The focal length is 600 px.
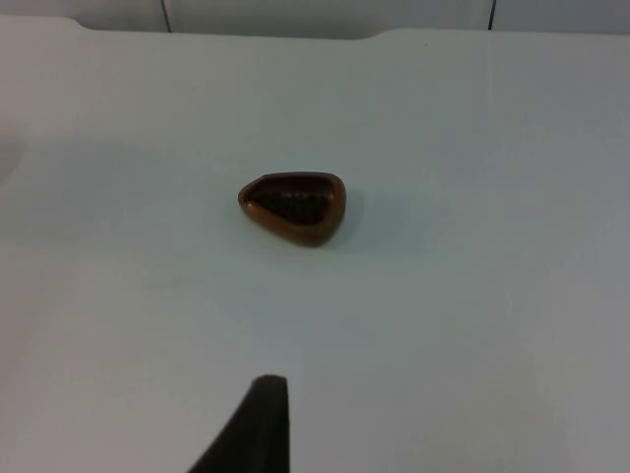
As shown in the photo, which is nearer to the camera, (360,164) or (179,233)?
(179,233)

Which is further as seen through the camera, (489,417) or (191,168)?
(191,168)

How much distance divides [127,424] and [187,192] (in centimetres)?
22.7

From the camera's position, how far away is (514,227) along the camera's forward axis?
51.4cm

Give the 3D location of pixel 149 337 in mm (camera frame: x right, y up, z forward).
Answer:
(-126, -64, 460)

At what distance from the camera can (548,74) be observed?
655 millimetres

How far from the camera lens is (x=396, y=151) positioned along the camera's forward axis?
1.919ft

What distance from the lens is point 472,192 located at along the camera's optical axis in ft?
1.783

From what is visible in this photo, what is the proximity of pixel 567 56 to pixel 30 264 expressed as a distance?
59.3 centimetres

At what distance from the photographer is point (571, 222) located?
0.515 m

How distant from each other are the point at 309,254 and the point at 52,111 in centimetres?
34.8

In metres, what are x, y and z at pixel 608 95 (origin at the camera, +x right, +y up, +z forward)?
(0.305, 0.164, 0.626)

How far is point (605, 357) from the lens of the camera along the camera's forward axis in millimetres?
430

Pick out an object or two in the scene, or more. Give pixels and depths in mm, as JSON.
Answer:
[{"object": "cup", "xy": [293, 207], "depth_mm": 527}]

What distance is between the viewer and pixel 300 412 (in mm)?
414

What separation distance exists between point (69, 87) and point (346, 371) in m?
0.471

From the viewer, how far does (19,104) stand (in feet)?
2.168

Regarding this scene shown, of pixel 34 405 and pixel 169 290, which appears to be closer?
pixel 34 405
